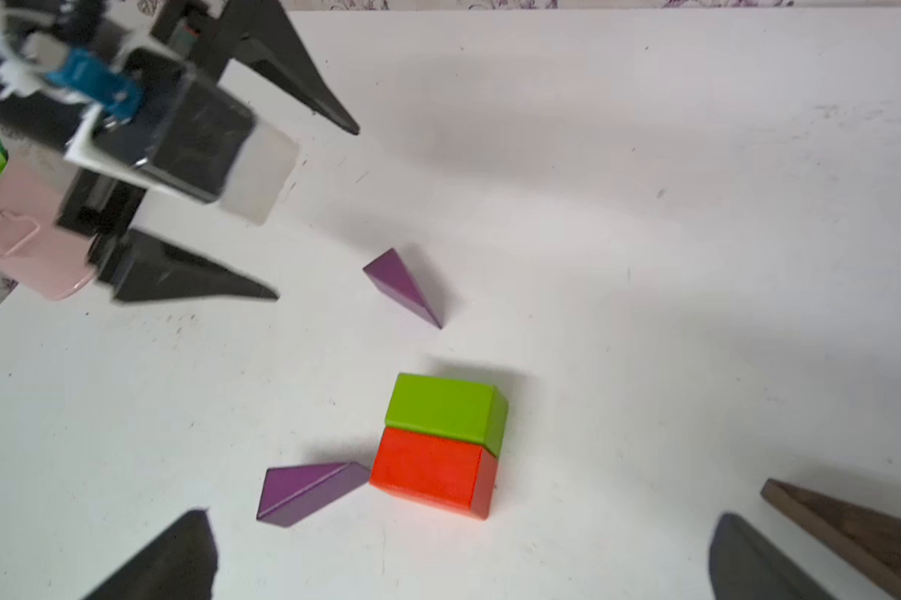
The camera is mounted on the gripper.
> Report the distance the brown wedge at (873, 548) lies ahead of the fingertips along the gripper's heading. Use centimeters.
5.9
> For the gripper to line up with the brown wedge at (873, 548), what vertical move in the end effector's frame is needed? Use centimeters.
8.4 down
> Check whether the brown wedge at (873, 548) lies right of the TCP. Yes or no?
yes
